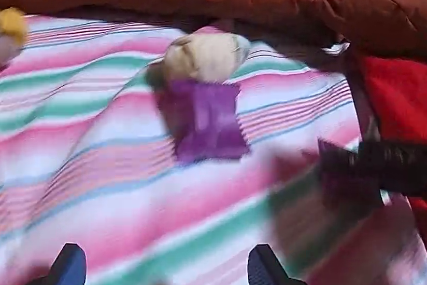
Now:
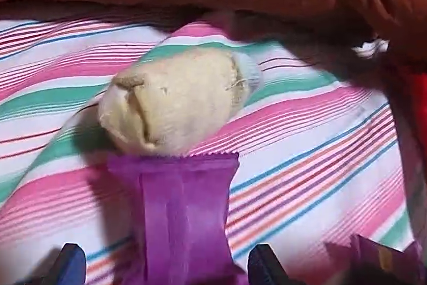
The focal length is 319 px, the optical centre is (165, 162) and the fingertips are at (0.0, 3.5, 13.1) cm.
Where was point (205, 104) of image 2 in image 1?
[220, 56]
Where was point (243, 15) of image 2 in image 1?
[239, 22]
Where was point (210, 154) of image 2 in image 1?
[224, 85]
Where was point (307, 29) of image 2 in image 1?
[284, 32]
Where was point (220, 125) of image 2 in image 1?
[229, 72]
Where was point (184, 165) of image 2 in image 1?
[210, 85]
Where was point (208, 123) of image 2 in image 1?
[222, 67]
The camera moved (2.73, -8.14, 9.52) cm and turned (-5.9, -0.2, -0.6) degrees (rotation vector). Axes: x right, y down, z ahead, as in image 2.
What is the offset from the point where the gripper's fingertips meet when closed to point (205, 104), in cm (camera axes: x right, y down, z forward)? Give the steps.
Same point in image 1: (220, 56)
Lens distortion: too large to triangulate
Depth ≈ 12.9 cm
Right of the camera = (x − centre x) × depth / focal length = (205 − 165) × 12.9 / 319 = 1.6 cm
Down from the camera = (y − centre y) × depth / focal length = (104 − 162) × 12.9 / 319 = -2.3 cm
From the fingertips = (right, down, depth) − fingertips = (1.6, -2.3, 12.9) − (0.0, 3.5, 13.1) = (1.6, -5.8, -0.2) cm
Between the fingers? no
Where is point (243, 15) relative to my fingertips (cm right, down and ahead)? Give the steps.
Same point in image 1: (239, 22)
Lens distortion: too large to triangulate
Depth ≈ 24.7 cm
Right of the camera ≈ 6.7 cm
Down from the camera ≈ -12.6 cm
From the fingertips = (right, down, depth) − fingertips = (6.7, -12.6, 24.7) − (0.0, 3.5, 13.1) = (6.7, -16.1, 11.6) cm
Between the fingers? no
